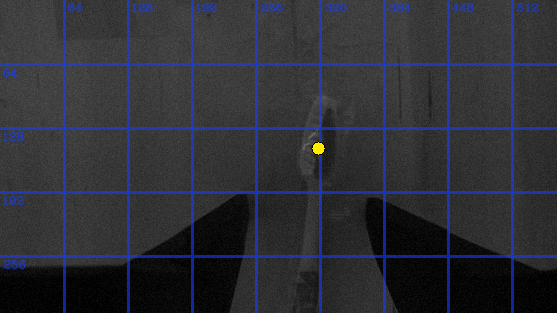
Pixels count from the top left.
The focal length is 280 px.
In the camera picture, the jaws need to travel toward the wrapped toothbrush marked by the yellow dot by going up.
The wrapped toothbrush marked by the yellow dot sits 4.1 in from the camera.
